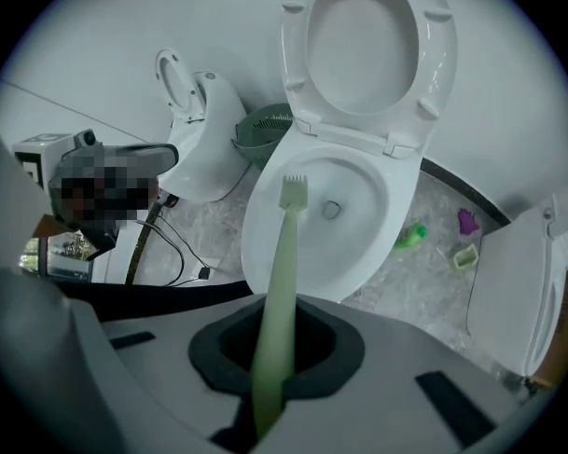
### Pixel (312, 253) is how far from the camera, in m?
0.441

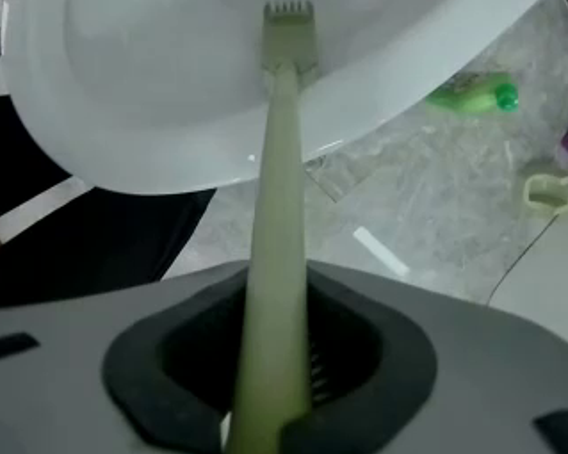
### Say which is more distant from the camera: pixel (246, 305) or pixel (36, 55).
pixel (36, 55)

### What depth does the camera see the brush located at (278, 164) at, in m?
0.115

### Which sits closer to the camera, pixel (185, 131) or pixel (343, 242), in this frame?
pixel (185, 131)

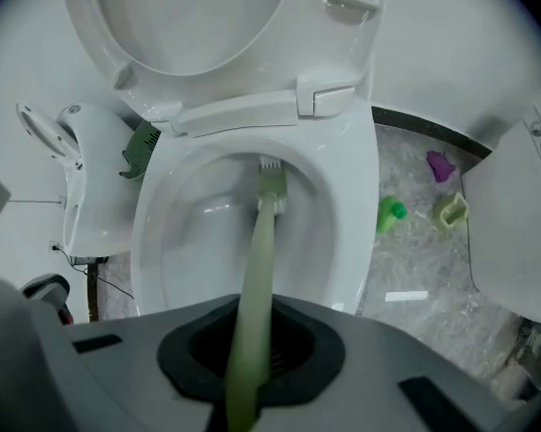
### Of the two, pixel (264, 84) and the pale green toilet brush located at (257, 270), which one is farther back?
pixel (264, 84)

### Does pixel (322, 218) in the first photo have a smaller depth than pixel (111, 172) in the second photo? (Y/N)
N.

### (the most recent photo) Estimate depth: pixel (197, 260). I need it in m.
0.296

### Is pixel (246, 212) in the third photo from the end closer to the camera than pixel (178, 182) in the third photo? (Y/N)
N.

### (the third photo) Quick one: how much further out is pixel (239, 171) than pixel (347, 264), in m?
0.184

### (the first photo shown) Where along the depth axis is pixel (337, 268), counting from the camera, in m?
0.284

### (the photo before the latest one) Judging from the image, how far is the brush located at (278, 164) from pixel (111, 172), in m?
0.130

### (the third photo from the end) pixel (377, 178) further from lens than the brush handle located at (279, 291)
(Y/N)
Y.

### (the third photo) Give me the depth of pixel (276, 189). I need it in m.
0.258

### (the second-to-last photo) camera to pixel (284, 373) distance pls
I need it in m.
0.080

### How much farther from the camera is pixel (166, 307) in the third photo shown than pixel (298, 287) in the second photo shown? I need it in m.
0.107

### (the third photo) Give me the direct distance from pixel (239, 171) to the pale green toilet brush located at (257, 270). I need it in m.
0.276

